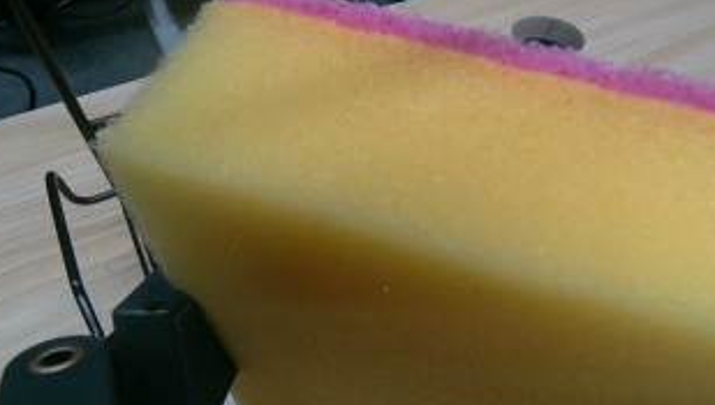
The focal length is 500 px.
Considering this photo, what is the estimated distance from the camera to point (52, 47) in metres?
1.437

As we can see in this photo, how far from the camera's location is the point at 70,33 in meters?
1.482

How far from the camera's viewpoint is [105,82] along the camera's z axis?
1348 millimetres

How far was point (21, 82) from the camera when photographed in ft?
4.394

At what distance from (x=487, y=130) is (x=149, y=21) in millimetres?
1687

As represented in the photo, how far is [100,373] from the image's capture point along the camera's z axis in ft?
0.212

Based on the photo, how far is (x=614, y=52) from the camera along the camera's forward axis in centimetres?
33.1

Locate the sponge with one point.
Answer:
[494, 244]

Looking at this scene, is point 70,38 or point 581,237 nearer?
point 581,237

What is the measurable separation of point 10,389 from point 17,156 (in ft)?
0.812

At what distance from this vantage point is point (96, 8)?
5.137 feet

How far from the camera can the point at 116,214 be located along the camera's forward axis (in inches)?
9.51

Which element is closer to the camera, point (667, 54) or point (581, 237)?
point (581, 237)

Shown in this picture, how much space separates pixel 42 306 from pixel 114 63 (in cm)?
136.1

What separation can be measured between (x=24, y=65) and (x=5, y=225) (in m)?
1.402

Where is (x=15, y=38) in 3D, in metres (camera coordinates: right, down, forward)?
(-0.956, -0.458, 1.460)

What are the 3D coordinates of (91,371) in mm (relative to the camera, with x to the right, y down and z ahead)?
(-34, 22, 65)
